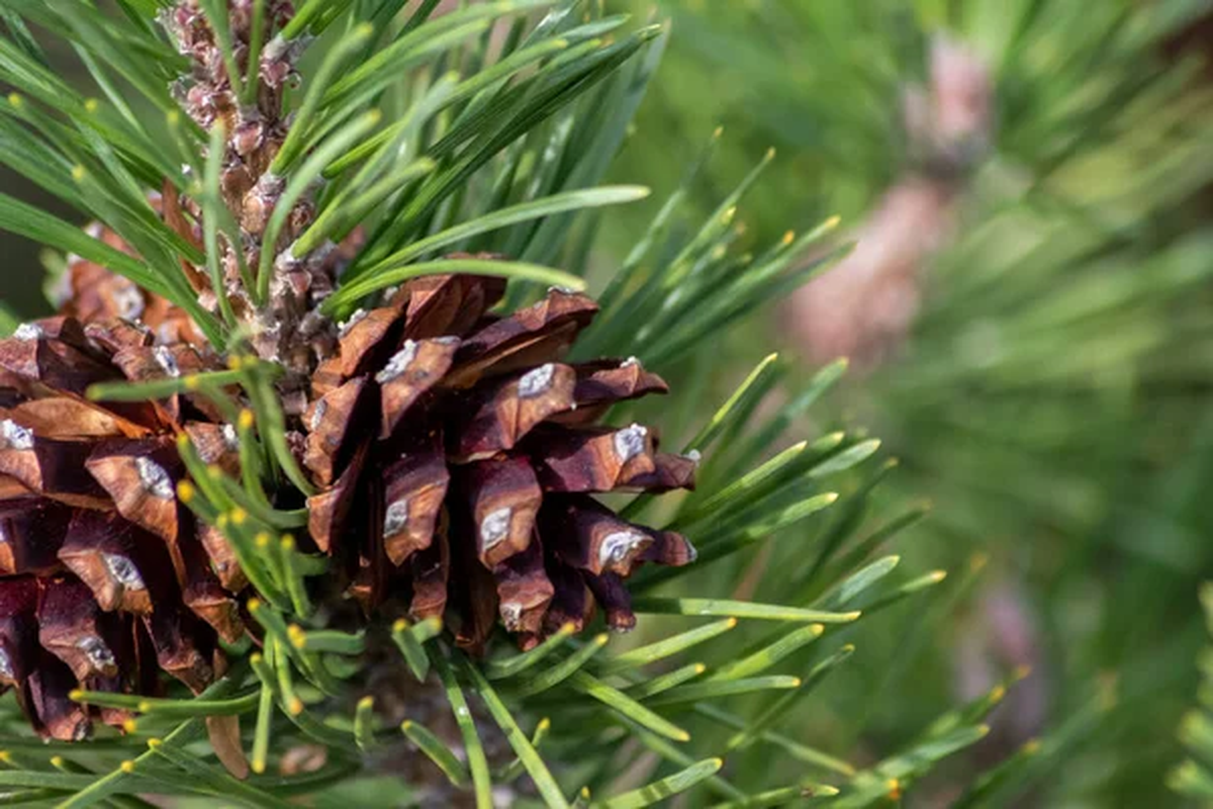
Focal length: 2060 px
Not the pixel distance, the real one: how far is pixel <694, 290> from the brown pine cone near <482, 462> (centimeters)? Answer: 5.0
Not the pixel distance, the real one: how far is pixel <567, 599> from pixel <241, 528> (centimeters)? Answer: 4.1
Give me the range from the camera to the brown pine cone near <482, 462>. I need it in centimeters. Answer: 23.3
